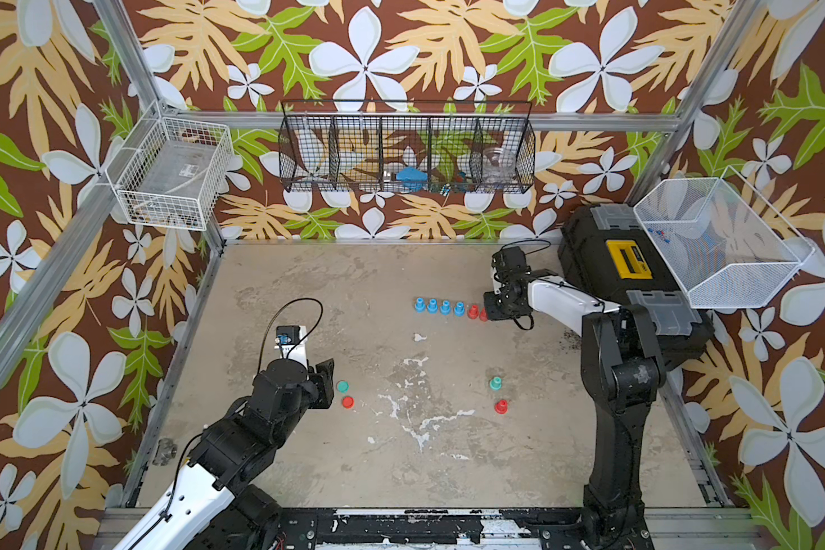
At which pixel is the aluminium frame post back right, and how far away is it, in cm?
(694, 107), 91.1 cm
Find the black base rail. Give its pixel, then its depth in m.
(550, 532), 0.757 m
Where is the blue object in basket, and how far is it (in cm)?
(411, 177), 96.4 cm
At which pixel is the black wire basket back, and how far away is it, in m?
(343, 147), 1.002 m
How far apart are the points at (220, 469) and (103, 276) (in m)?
0.493
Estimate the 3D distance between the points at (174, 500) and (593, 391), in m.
0.562
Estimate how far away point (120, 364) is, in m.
0.835
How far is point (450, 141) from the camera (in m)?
0.980
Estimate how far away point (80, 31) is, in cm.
72.0
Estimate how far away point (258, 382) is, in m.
0.539
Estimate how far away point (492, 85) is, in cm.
90.4
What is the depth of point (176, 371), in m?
1.013
